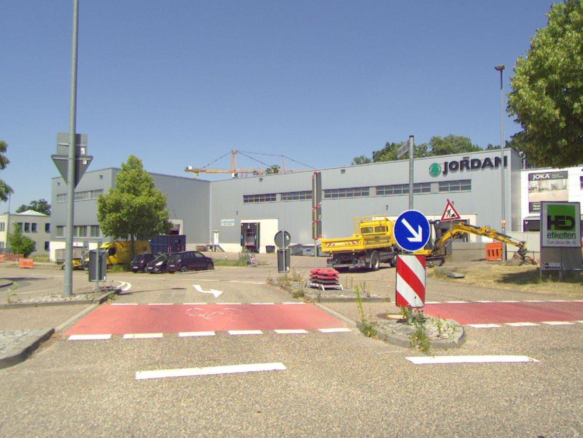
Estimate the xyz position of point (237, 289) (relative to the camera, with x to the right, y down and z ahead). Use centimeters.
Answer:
(-138, 172, 1088)

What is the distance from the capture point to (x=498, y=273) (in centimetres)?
1622

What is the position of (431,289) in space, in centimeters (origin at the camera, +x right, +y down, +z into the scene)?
(378, 184, 1202)

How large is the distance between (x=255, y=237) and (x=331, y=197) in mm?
13771

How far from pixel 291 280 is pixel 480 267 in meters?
10.8

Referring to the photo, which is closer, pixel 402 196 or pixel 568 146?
pixel 568 146

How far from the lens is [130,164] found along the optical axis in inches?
1424

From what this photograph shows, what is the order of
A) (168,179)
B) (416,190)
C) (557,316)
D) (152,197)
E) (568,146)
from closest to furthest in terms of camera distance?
(557,316) → (568,146) → (152,197) → (416,190) → (168,179)

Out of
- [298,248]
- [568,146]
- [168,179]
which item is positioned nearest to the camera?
[568,146]

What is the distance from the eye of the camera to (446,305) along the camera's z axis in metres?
8.99

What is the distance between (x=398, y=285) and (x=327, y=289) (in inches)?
135

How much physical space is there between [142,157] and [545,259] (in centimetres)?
3150

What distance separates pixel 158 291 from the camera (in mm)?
10112

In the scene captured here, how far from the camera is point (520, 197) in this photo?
49.2 meters

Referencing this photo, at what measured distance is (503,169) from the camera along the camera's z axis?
150 ft

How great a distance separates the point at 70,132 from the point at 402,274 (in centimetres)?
695

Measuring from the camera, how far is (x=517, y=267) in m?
18.7

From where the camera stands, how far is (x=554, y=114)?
41.1 feet

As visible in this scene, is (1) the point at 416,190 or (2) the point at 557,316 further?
(1) the point at 416,190

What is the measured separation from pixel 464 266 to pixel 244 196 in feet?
205

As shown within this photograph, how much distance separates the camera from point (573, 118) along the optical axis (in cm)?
1359

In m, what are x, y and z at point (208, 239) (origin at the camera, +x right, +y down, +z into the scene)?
(-13.98, 3.24, 71.17)

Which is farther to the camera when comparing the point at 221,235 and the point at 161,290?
the point at 221,235
